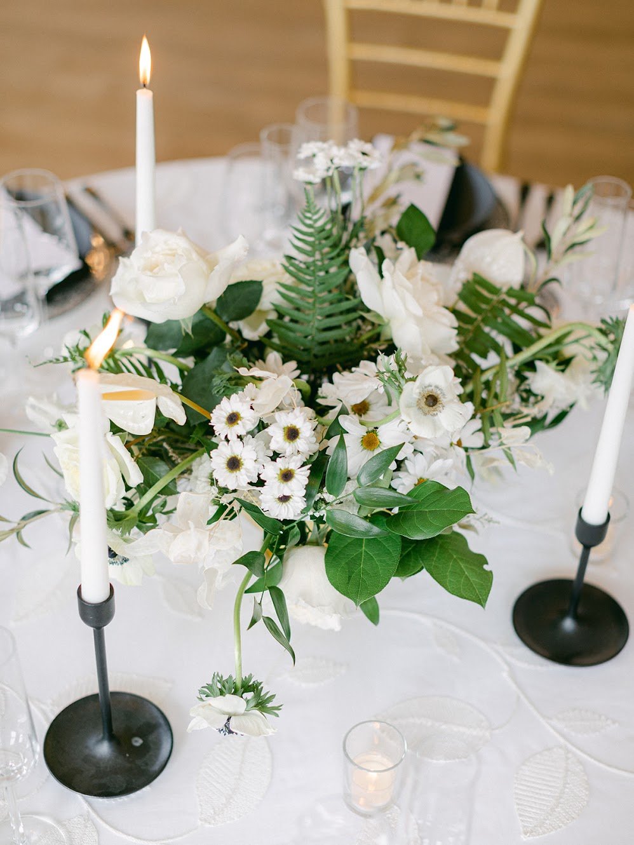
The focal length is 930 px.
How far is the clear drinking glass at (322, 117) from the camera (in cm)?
160.7
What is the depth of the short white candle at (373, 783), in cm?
83.7
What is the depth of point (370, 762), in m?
0.843
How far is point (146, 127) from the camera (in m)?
0.914
